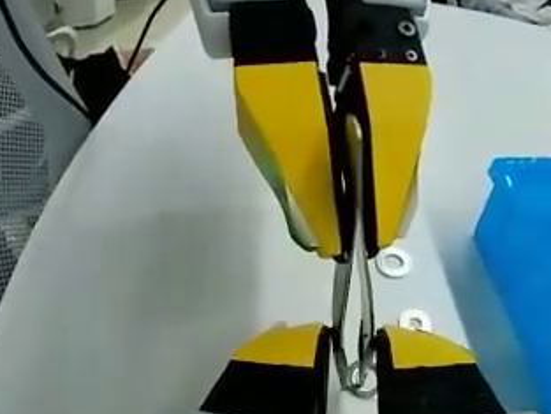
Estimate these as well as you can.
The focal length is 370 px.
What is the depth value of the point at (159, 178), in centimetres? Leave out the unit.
23.9
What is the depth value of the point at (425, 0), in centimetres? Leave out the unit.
9.3
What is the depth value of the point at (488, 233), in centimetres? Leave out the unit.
18.1
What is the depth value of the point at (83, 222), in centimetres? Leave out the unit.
21.0
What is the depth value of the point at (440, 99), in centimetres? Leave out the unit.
33.0
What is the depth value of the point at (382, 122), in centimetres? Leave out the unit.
8.5
